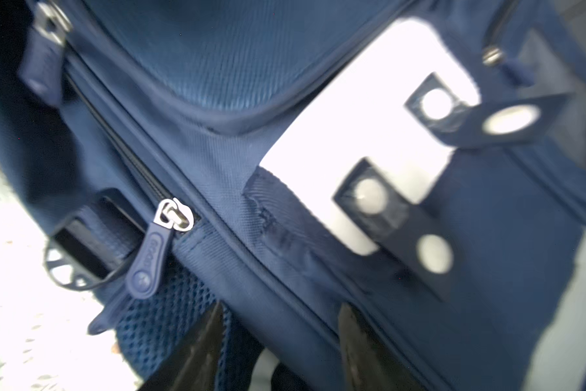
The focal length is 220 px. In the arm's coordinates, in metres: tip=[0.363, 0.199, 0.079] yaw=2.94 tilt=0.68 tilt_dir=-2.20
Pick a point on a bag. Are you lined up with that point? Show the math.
Bag: at (357, 153)
Where the gripper would land, going straight down: (280, 315)
Offset right in the picture ≈ 0.029 m
Offset up in the picture ≈ 0.064 m
Picture right, in the arm's axes = (cos(yaw), sin(yaw)) = (cos(2.94), sin(2.94)) = (-0.980, 0.200)
Picture up, in the arm's axes = (-sin(yaw), cos(yaw)) = (-0.200, -0.980)
Move = offset right × picture right + offset up × picture up = 0.029 × (-0.980, 0.200) + 0.064 × (-0.200, -0.980) = (-0.041, -0.057) m
Target = tip + move = (0.363, 0.199) + (-0.041, -0.057) = (0.322, 0.142) m
Length of the move = √((-0.041)² + (-0.057)²) = 0.070 m
Lined up (within 0.02 m)? 0.070 ≥ 0.02, so no
